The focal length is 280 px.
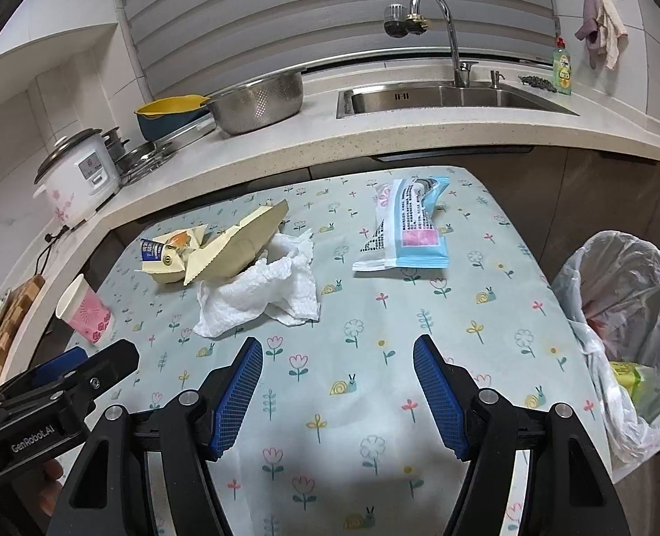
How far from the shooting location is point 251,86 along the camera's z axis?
484mm

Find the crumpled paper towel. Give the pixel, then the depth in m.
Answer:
[264, 294], 0.227 m

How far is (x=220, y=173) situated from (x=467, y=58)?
92.9 cm

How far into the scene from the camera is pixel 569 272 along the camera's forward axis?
0.621 ft

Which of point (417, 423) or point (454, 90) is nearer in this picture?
point (417, 423)

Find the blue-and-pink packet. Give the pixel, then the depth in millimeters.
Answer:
(404,235), 229 millimeters

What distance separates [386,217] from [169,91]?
1095 millimetres

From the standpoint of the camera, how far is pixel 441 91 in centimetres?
69.4

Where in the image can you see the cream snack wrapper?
[242, 248]

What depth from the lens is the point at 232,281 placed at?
228 mm

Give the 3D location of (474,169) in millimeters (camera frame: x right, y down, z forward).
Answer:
(246, -169, 411)

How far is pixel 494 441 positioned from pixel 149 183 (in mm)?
700

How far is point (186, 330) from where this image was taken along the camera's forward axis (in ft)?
0.86

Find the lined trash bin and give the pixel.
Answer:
(624, 311)

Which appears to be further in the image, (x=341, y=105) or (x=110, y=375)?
(x=341, y=105)

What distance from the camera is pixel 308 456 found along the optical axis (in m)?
0.15

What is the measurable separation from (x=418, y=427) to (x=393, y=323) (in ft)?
0.28

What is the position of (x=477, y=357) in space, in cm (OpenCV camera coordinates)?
(10.4, 6.4, 17.1)

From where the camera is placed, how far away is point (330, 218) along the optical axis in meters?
0.34

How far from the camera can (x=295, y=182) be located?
46.1 centimetres

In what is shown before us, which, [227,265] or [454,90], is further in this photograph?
[454,90]
